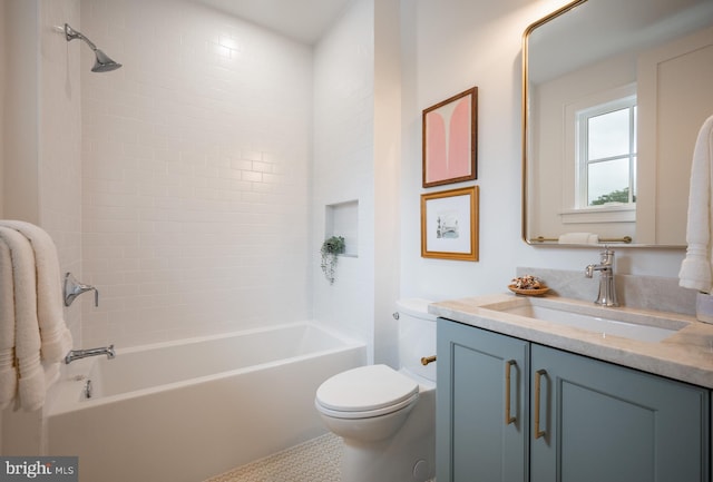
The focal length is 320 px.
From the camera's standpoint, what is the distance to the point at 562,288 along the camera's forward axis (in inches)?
53.7

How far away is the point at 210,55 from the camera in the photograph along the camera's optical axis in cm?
246

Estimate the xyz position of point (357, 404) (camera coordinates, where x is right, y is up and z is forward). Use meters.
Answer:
(0.00, -0.69, 1.36)

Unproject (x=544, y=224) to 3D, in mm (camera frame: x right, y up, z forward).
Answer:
(835, 74, 1431)

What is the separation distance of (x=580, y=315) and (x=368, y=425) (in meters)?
0.95

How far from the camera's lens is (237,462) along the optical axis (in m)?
1.76

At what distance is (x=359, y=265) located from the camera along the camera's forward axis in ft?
7.56

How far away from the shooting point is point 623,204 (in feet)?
3.90

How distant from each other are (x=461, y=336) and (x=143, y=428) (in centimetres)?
156

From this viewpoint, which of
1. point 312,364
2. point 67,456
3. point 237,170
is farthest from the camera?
point 237,170

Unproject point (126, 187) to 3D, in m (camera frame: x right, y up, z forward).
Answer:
(-1.58, 0.37, 2.20)

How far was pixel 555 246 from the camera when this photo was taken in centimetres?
140

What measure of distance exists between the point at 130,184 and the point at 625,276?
2801 mm

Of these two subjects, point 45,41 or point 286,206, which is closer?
point 45,41

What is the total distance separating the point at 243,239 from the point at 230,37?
1602 millimetres

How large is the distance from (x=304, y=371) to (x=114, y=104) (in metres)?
2.17

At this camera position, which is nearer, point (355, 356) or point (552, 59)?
point (552, 59)

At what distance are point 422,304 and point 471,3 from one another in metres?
1.67

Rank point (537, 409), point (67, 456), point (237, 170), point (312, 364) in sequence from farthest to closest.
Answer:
point (237, 170) → point (312, 364) → point (67, 456) → point (537, 409)

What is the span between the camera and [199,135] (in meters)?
2.44

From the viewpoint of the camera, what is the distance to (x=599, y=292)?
3.96 feet

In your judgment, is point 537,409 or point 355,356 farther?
point 355,356

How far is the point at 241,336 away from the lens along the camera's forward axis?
2.54 m
